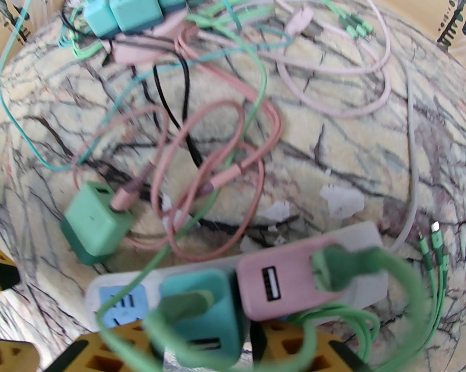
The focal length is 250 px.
Q: Is the pink adapter @ (277,283) left or right of the gripper, and by how much? A rough figure will do.
A: 2 cm to the right
Q: Gripper vs the pink adapter @ (277,283) in the camera picture: move up or move down to point straight at it?
A: up
Q: Camera view: the green plug @ (335,266) left or right of the gripper?
A: right
Q: Is the teal adapter @ (93,229) on the gripper's right or left side?
A: left
Q: Seen from my wrist camera, is the green plug @ (335,266) above or below my line, and how far? A rough figure will do.
A: 3 cm up
Q: Tell me whether the jaws would still fall short of the teal adapter @ (93,229) once pushed 3 cm along their axis.
A: yes
